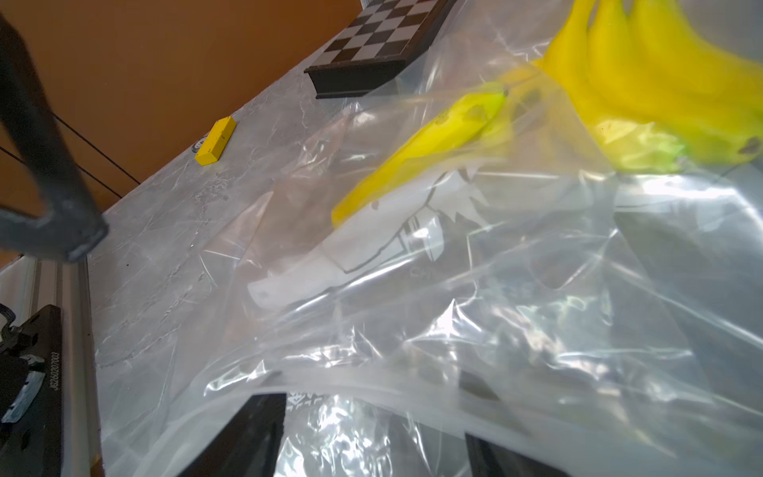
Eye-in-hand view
<question>Starting at the middle of the photo, does the path to the banana at (690,115) head away from or towards the left border?</question>
<answer>away from</answer>
<question>To tow the banana at (690,115) toward the nearer side edge of the picture, do you pull it left?</question>
<answer>no</answer>
